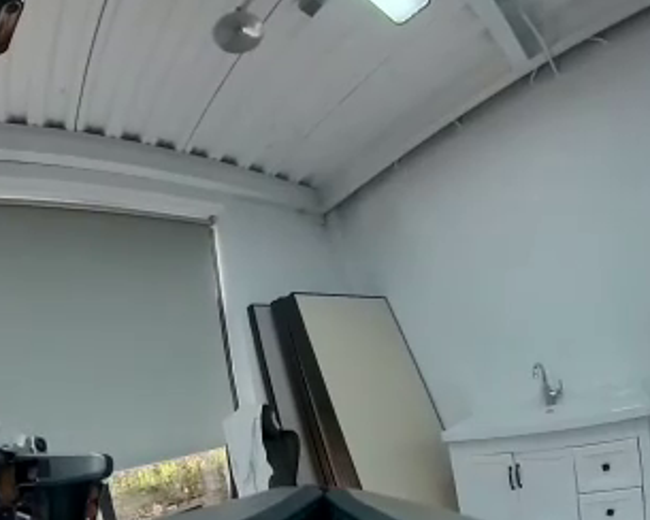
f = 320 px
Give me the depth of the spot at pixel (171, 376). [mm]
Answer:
1844 mm
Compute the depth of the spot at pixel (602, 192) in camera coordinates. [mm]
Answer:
1523 mm
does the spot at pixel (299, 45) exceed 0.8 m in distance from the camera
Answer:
Yes
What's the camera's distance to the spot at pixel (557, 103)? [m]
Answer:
1.767 m
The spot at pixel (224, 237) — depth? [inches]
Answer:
93.1 in
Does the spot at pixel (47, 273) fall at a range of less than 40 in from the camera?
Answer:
No
